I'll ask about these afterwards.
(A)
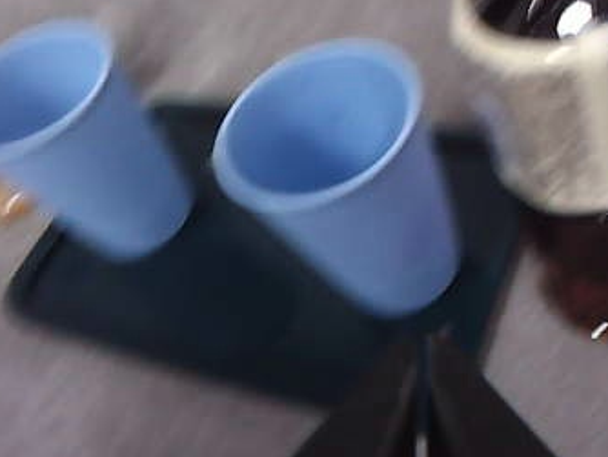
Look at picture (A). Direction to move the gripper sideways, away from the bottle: left.
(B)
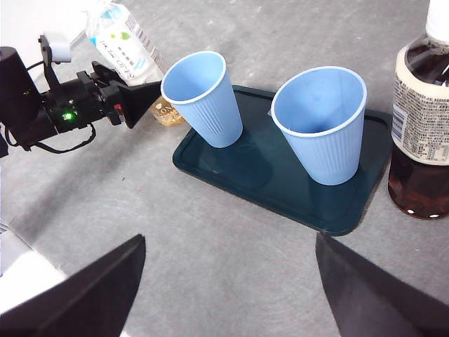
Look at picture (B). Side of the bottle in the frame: right.
